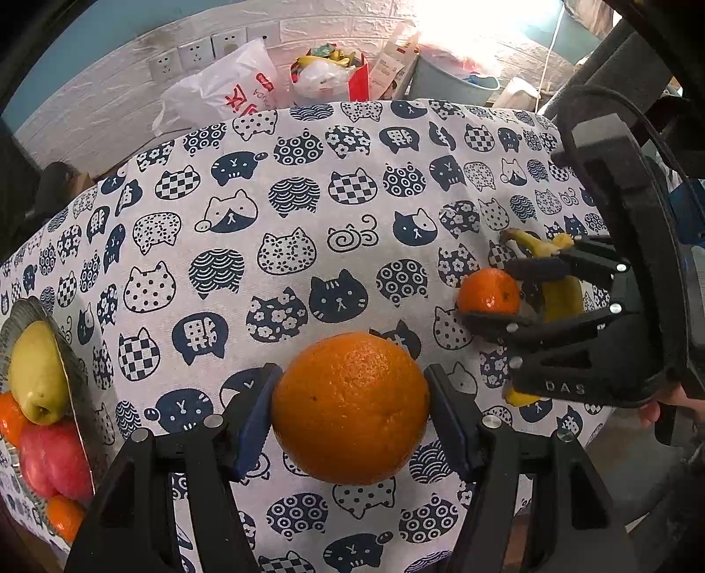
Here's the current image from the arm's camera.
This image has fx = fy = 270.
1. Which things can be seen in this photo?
There are orange fruits, a banana, a bowl of mixed fruit, a patterned tablecloth, two black grippers, plastic bags, a bin and wall sockets.
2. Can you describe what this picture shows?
A black gripper closes around a large orange fruit over a table with a cat-patterned cloth, while a second gripper reaches toward a smaller orange fruit on the right and a bowl of fruit sits on the left.
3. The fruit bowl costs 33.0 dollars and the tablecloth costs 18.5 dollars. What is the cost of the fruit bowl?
The fruit bowl costs 33.0 dollars.
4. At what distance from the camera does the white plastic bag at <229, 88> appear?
Around 0.403 m.
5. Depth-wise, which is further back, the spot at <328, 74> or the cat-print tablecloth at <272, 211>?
The spot at <328, 74>.
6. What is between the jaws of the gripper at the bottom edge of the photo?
A large round orange fruit
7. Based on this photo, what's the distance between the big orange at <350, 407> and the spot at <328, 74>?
Around 0.569 m.
